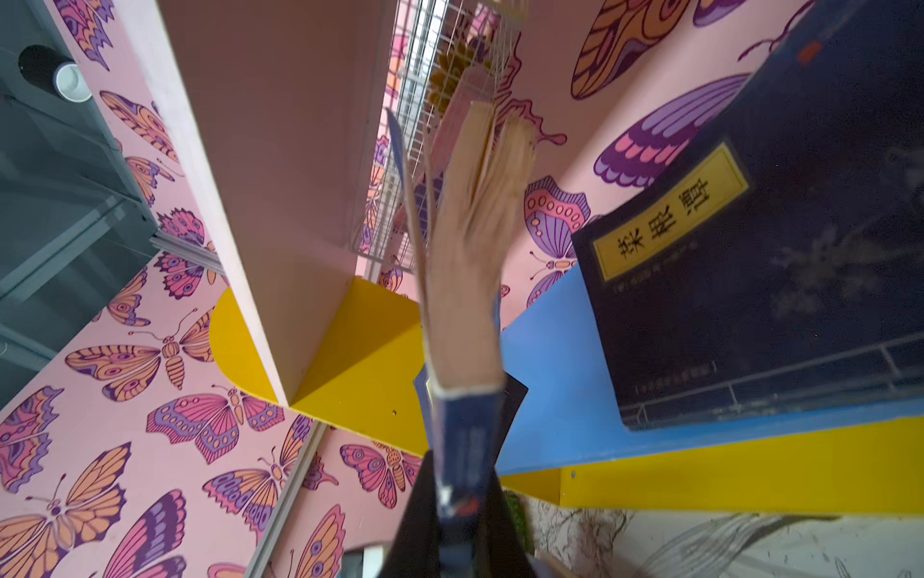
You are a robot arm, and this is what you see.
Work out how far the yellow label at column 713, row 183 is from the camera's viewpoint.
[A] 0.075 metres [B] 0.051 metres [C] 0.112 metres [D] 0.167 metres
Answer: D
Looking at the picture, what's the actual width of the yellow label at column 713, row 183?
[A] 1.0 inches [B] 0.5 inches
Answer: A
